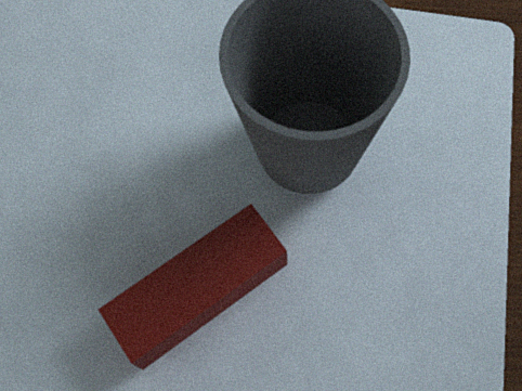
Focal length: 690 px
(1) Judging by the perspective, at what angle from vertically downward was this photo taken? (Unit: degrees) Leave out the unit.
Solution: 20
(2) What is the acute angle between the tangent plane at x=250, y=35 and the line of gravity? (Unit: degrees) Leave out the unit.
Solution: 7
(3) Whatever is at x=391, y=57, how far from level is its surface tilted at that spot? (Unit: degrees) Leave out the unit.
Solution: 83
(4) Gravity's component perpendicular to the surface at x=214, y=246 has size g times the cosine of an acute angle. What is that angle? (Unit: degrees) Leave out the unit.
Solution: 0
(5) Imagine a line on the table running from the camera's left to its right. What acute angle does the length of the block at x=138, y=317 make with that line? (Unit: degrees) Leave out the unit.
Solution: 36
